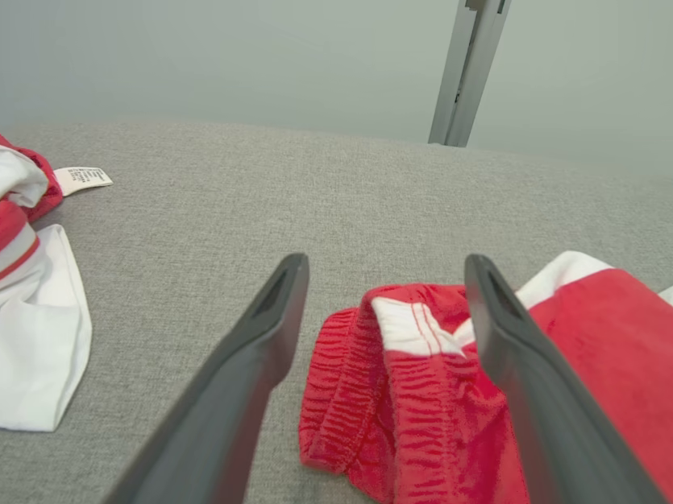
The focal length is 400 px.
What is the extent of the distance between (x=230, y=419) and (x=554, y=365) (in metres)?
0.06

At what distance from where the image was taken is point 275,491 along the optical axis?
0.502 ft

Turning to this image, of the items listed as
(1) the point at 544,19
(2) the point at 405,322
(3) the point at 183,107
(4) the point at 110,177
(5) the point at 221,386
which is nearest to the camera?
(5) the point at 221,386

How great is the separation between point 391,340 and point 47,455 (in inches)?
5.61

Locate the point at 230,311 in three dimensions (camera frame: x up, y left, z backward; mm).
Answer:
(-31, 54, -211)

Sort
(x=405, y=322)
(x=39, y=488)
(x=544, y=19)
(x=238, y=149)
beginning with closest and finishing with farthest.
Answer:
(x=405, y=322) → (x=39, y=488) → (x=238, y=149) → (x=544, y=19)

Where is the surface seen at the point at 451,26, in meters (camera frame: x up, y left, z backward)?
(0.351, -0.178, -0.589)

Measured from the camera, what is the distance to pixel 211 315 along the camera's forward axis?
0.686 ft

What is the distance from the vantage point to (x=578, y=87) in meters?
0.64

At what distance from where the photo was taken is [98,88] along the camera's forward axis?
2.167 ft

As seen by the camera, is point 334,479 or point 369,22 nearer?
point 334,479

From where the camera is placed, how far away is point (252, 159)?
338 millimetres

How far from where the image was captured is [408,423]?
0.10 metres

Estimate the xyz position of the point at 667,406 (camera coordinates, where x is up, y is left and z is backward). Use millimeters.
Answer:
(-51, -107, -116)

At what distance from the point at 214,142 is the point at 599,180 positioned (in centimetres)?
37.5

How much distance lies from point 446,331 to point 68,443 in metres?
0.15

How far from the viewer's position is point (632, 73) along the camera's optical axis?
0.62 meters

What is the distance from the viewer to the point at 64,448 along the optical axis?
0.16m

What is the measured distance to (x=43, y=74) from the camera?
648 millimetres

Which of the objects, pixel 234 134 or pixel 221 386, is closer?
pixel 221 386

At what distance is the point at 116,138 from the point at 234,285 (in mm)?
224

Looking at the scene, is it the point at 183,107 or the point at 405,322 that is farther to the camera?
the point at 183,107

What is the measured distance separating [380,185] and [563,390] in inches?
10.45
